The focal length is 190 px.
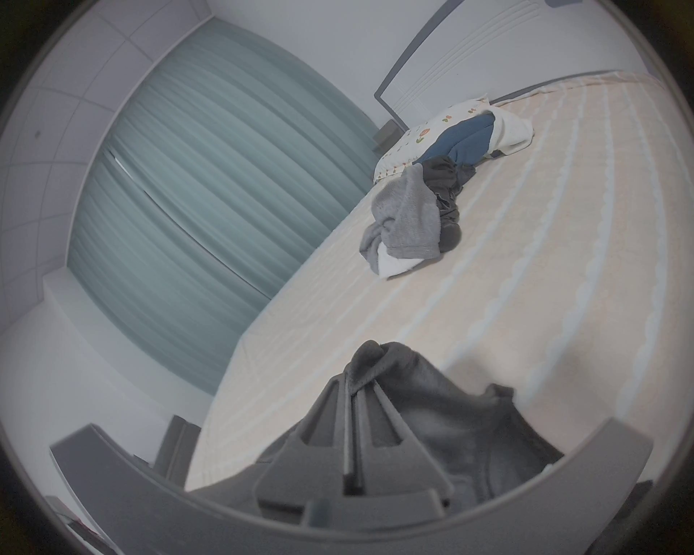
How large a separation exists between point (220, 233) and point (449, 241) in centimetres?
158.2

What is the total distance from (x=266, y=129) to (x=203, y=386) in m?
2.722

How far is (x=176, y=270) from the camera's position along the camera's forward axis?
1.282 meters

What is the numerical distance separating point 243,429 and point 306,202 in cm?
140.7

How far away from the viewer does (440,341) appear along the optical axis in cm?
18.9

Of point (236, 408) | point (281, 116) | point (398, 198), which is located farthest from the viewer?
point (281, 116)

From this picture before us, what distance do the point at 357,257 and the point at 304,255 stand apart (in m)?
1.032

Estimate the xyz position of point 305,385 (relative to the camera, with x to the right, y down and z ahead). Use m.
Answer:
(-0.078, 0.201, 0.318)

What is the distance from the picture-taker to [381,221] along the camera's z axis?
1.095ft

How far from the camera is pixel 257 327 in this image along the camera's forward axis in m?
1.033

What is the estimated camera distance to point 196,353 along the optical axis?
1.559 meters

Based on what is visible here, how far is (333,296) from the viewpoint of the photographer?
0.488 m

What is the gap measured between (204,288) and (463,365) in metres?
1.843

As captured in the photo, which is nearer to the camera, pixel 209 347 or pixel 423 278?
pixel 423 278

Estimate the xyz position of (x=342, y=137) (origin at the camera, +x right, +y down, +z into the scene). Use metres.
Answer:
(-0.037, -1.114, 1.279)

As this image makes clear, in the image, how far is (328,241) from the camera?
106.9 centimetres

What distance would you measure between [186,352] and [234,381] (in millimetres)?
1500

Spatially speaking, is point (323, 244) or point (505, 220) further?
point (323, 244)

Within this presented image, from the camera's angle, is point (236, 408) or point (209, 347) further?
point (209, 347)

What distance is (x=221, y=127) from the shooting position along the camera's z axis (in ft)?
3.353

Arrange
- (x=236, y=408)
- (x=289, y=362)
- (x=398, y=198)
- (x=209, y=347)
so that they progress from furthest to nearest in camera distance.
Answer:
1. (x=209, y=347)
2. (x=236, y=408)
3. (x=289, y=362)
4. (x=398, y=198)

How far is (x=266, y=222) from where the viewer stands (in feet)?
4.448

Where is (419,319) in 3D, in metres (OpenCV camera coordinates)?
(0.095, 0.054, 0.234)
